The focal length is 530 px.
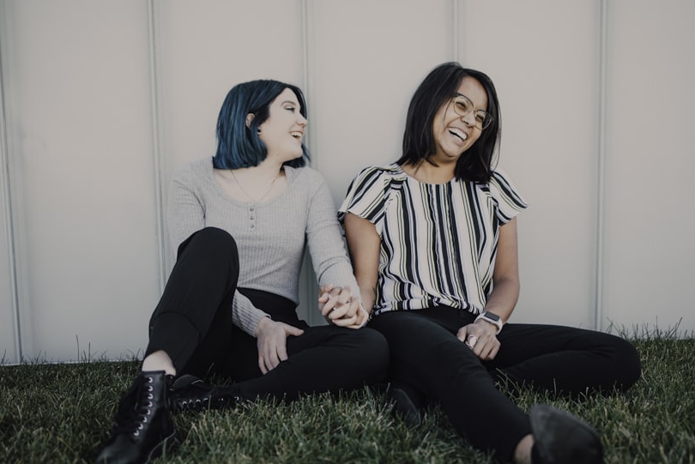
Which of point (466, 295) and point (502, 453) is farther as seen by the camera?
point (466, 295)

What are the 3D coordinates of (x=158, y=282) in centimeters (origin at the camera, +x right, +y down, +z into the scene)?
(-81, 22, 230)

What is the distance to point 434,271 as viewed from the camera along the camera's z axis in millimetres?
1796

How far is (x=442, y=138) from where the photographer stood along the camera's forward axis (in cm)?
186

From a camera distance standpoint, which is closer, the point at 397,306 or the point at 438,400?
the point at 438,400

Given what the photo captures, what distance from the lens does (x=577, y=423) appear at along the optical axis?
0.93 metres

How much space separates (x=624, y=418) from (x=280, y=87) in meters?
1.50

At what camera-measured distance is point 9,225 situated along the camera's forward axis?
223 centimetres

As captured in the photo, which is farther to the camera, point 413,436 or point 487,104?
point 487,104

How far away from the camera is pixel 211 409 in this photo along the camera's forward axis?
1.42m

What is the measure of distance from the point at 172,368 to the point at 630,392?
131 centimetres

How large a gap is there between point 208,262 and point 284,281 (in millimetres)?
493

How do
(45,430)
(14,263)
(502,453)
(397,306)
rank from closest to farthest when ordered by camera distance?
1. (502,453)
2. (45,430)
3. (397,306)
4. (14,263)

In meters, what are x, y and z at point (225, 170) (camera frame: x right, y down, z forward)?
(-0.43, -0.22, 1.90)

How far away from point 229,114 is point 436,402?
1.19 m

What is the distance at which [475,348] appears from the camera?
1.52m

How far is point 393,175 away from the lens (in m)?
1.89

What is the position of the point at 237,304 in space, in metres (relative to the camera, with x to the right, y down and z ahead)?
(-0.34, 0.22, 1.65)

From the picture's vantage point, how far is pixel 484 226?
189 centimetres

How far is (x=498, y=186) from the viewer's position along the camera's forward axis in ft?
6.45

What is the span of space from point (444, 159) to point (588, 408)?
96cm

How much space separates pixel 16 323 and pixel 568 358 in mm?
2165

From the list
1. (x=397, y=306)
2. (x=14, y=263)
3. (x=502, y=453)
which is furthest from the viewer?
(x=14, y=263)
